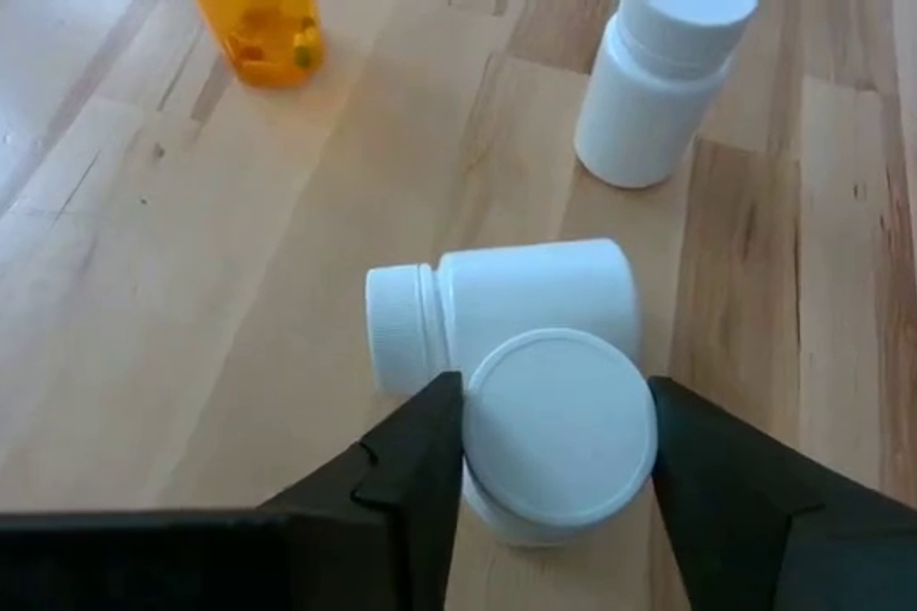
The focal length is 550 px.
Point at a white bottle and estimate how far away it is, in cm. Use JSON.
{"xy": [669, 41], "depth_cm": 14.8}
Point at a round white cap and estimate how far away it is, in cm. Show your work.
Position in the image: (561, 416)
Endpoints: (560, 330), (560, 528)
Span in the image = 528 - 330 = 198 px
Real span ≈ 3.5 cm
Depth = focal length · real span / span in the image = 550 · 3.5 / 198 = 9.7 cm
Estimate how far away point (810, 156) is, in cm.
21.9
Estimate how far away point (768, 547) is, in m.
0.065
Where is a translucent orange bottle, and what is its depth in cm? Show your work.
Position in the image: (265, 31)
Endpoints: (221, 44), (323, 44)
Span in the image = 323 - 221 = 102 px
Real span ≈ 3.5 cm
Depth = focal length · real span / span in the image = 550 · 3.5 / 102 = 18.9 cm
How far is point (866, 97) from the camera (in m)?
0.236
